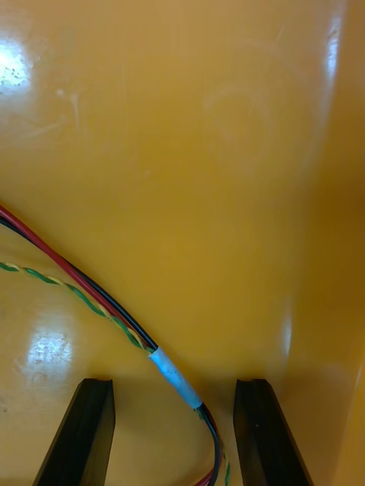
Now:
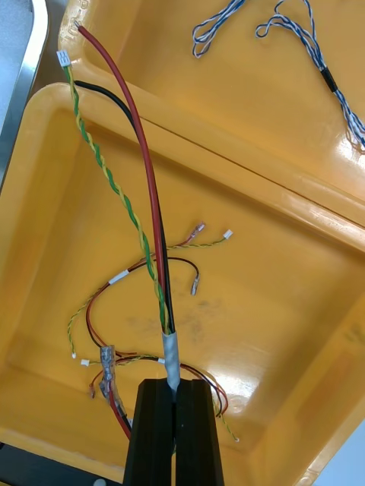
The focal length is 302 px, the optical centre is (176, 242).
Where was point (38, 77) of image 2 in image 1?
out of view
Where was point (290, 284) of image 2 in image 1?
[144, 133]
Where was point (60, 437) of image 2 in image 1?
out of view
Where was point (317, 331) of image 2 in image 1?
[333, 262]
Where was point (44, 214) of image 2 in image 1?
out of view
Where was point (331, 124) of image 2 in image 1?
out of view
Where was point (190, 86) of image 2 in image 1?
out of view
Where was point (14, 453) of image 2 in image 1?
out of view
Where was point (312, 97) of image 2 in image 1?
out of view
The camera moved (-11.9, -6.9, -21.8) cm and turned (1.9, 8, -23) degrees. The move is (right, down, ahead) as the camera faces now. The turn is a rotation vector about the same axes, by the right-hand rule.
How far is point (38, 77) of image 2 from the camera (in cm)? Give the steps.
Match in image 1: out of view, so can't triangulate
Depth by eye ≈ 23.5 cm
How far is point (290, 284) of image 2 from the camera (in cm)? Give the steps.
Match in image 1: (144, 133)
Lens distortion: small
Without the rotation = (144, 133) rotated by (-1.9, -8, 23) degrees = (146, 130)
Shift in y = 130 − 284 = -154 px
Pixels from centre = 130 − 242 = -112 px
Depth = (focal length × move down − pixels from centre × move ahead) / shift = (302 × (-6.9) − (-112) × (-21.8)) / (-154) = (-2083.8 − 2441.6) / (-154) = -4525.4 / (-154) = 29.4 cm
